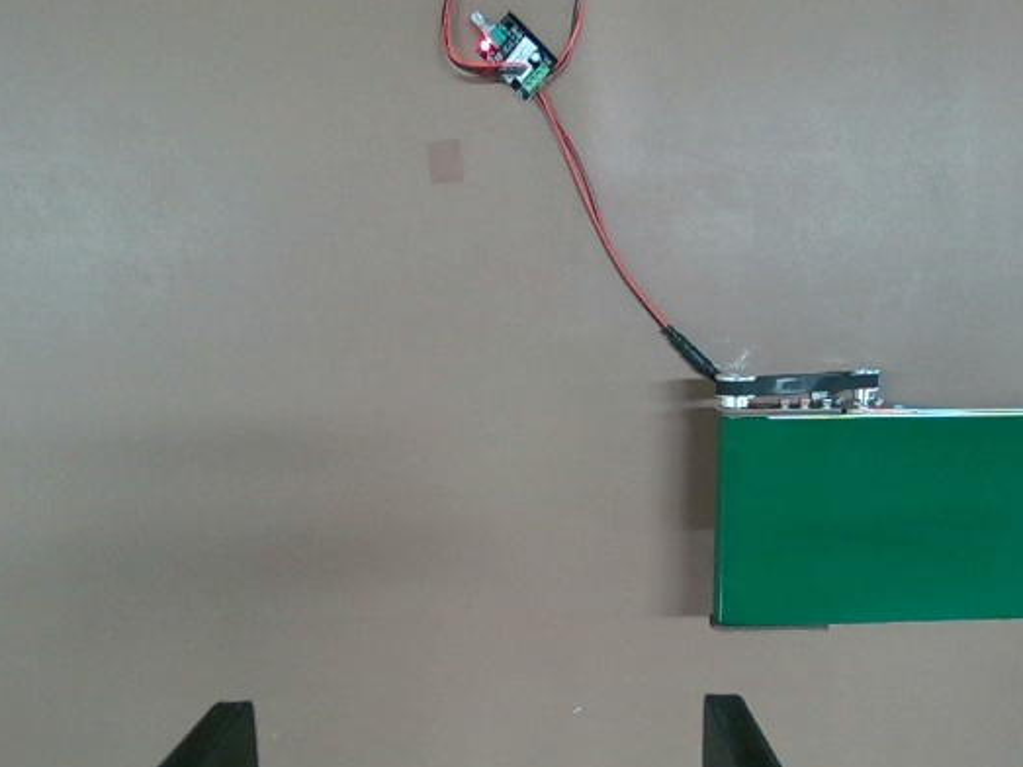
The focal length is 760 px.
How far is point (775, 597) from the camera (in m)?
0.528
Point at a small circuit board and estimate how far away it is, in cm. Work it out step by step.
Location: (507, 40)
Edge pixels: (474, 14), (542, 81)
Size in the image = √((542 − 474)² + (81 − 14)²) = 95 px
Actual size ≈ 6.6 cm
Depth = focal length × actual size ÷ size in the image = 760 × 6.6 ÷ 95 = 52.8 cm
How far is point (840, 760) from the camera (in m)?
0.628
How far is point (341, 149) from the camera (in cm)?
53.9
